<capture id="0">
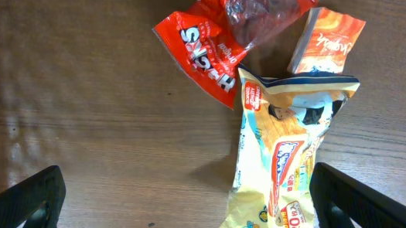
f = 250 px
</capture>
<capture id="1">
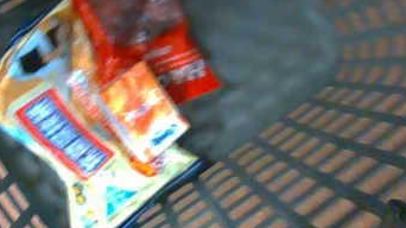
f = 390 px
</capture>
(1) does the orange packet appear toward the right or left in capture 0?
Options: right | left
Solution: right
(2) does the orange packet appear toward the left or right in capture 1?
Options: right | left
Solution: left
